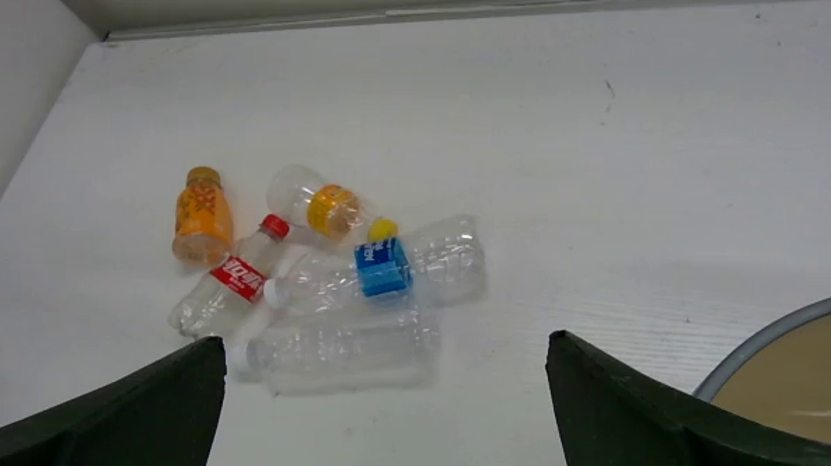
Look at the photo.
### What is the fingertip distance to the plastic bottle near 384,346?
(A) 8 cm (B) 24 cm (C) 14 cm (D) 40 cm
D

